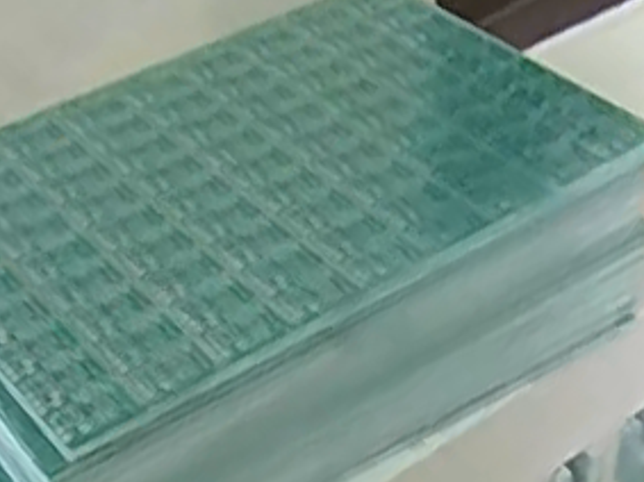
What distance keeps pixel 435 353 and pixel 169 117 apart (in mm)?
113

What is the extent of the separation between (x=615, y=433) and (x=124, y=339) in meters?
0.202

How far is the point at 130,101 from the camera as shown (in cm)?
41.8

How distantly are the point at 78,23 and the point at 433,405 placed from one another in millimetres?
400

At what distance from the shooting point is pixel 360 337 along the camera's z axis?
34.8cm

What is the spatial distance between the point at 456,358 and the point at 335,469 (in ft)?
0.159

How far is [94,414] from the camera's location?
30.7 centimetres

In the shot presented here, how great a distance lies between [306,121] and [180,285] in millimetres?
83

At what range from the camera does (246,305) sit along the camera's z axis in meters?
0.335

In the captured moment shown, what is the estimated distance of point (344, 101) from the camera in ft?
1.351

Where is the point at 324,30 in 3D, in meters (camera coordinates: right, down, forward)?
(0.001, -0.072, 0.446)

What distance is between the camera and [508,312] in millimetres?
383

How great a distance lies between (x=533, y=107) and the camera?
402 mm

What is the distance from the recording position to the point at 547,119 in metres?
0.396

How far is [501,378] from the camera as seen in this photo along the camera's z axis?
0.398 meters

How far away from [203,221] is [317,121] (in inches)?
2.25

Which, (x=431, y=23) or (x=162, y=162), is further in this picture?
(x=431, y=23)

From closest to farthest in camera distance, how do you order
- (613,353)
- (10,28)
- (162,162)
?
1. (162,162)
2. (613,353)
3. (10,28)

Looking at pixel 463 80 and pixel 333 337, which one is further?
pixel 463 80

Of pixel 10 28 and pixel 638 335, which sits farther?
pixel 10 28

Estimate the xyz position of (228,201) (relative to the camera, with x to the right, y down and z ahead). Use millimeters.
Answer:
(-27, -11, 373)

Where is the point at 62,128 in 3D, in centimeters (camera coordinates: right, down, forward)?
(-8.1, -3.5, 40.9)

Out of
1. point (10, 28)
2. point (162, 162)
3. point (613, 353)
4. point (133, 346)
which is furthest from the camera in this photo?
point (10, 28)
